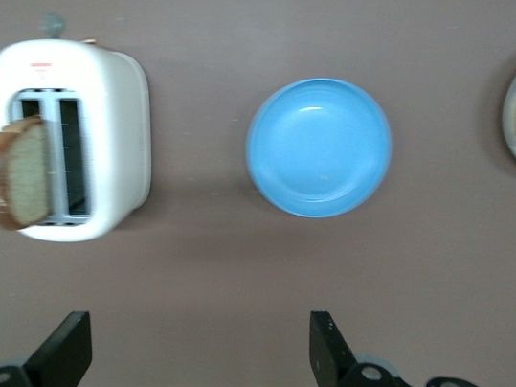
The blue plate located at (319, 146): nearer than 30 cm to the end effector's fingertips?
no

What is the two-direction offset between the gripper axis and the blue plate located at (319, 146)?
right: 14.6 cm, up: 7.6 cm

